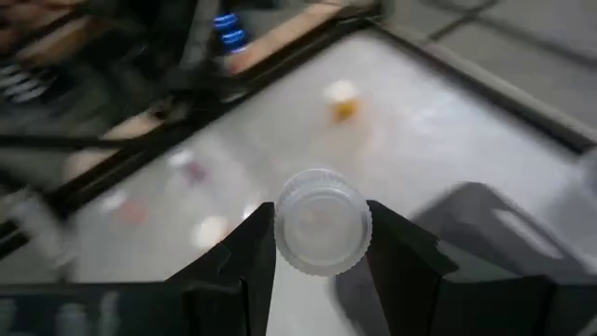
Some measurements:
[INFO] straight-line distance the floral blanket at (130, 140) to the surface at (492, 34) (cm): Not in the image
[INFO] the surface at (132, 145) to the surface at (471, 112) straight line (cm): 60.3
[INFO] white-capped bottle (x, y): (319, 222)
